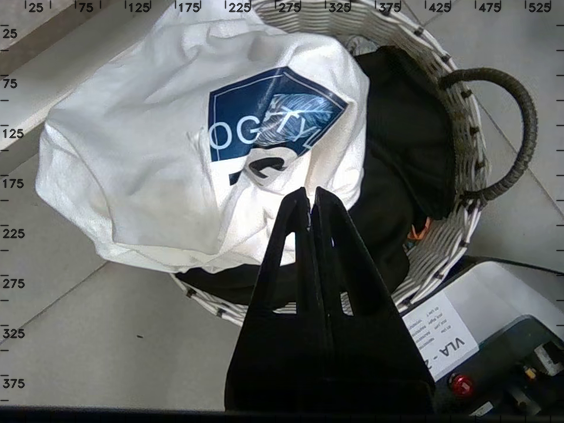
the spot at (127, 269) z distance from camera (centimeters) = 69
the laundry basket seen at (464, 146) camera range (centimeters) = 42
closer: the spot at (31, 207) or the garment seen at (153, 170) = garment seen at (153, 170)
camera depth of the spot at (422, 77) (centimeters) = 42
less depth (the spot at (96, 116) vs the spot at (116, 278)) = spot at (96, 116)
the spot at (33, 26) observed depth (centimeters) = 44
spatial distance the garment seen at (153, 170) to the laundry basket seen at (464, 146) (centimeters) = 32
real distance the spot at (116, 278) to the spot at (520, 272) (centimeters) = 64
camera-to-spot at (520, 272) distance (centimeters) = 51
